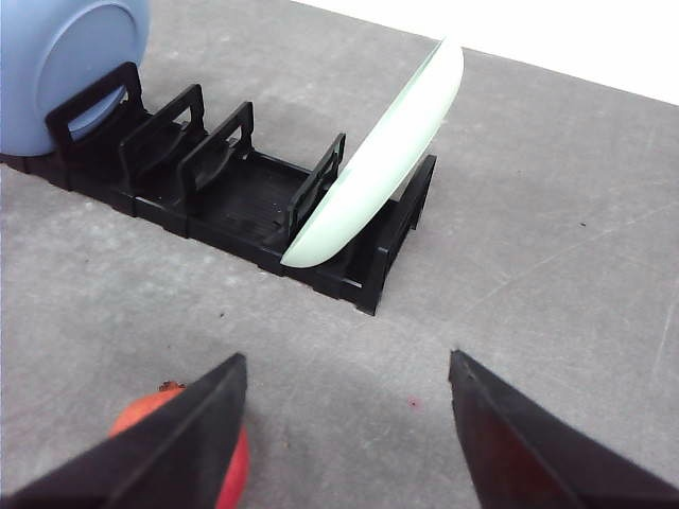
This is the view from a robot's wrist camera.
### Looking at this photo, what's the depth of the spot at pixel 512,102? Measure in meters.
0.601 m

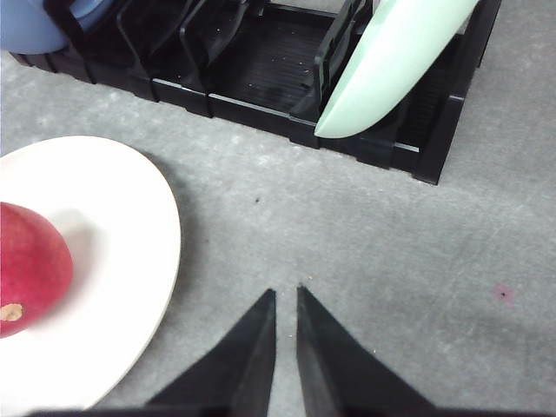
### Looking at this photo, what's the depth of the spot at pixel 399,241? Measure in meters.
0.241 m

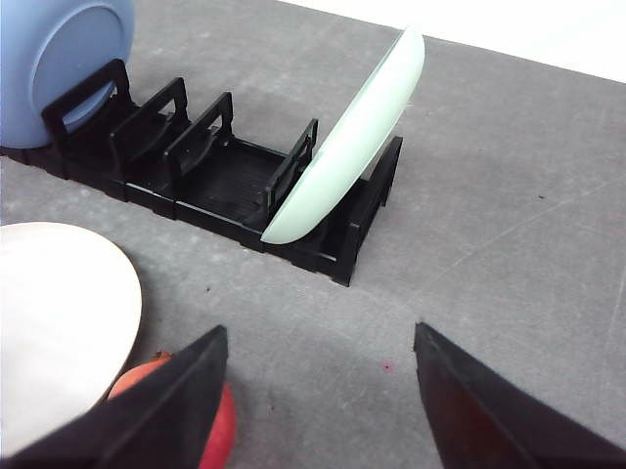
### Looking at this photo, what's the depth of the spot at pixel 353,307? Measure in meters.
0.369 m

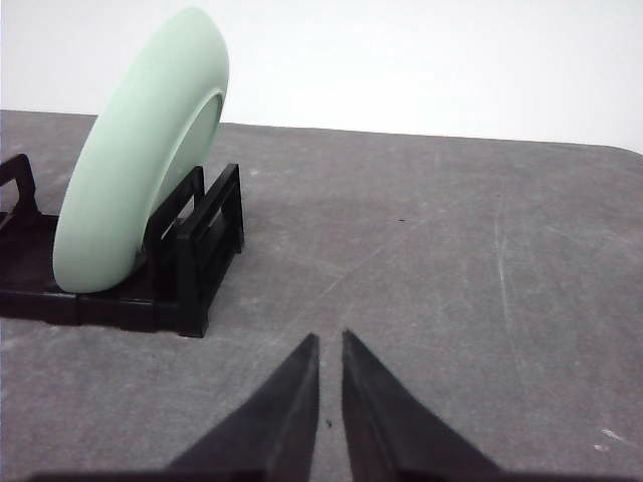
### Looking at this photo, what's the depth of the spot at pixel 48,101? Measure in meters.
0.721 m

